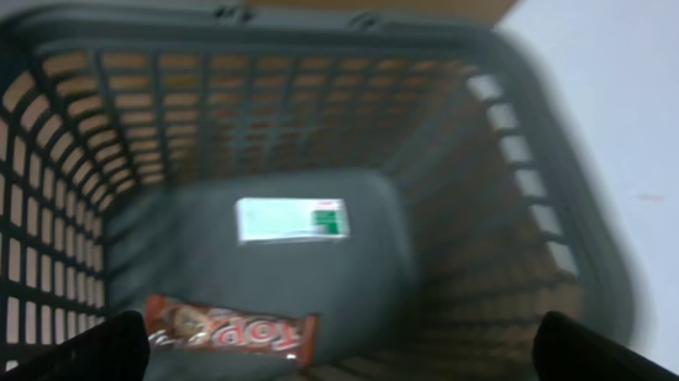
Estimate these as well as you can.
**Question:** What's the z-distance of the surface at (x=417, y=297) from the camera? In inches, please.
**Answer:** 20.1

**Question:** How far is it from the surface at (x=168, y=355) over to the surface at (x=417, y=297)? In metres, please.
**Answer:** 0.295

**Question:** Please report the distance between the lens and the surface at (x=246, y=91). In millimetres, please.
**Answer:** 350

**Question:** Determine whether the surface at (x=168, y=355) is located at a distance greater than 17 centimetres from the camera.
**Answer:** Yes.

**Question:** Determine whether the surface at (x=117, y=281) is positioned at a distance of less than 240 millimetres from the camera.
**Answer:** No.

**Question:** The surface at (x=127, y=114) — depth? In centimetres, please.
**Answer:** 33.3

